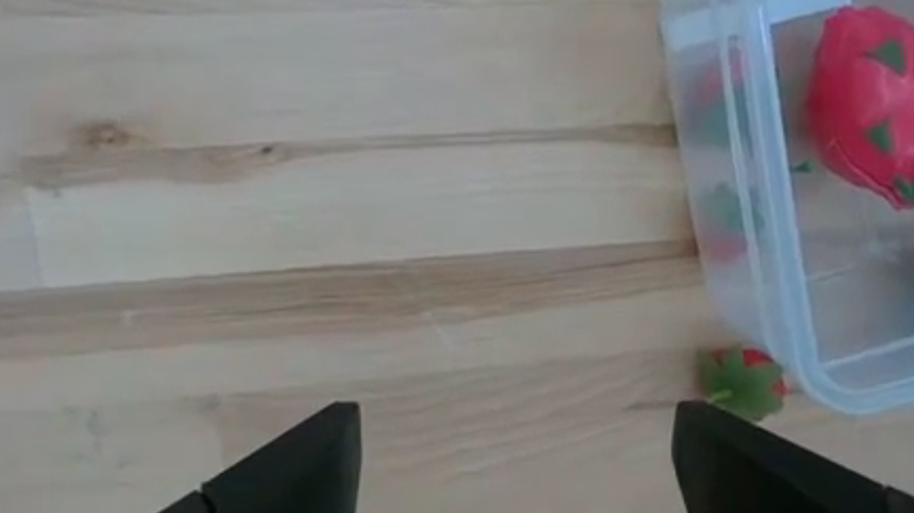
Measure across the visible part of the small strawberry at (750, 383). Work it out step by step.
Actual span ≈ 3.7 cm
Edge pixels: (701, 362), (783, 397)
Span in the image = √((783 - 701)² + (397 - 362)²) = 89 px
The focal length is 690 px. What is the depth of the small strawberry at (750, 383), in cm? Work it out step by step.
Depth = focal length · actual span / span in the image = 690 · 3.7 / 89 = 28.7 cm
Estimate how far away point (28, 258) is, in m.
0.25
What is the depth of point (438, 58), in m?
0.26
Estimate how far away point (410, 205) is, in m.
0.27
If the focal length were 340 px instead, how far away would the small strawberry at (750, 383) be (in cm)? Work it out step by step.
Depth = focal length · actual span / span in the image = 340 · 3.7 / 89 = 14.1 cm
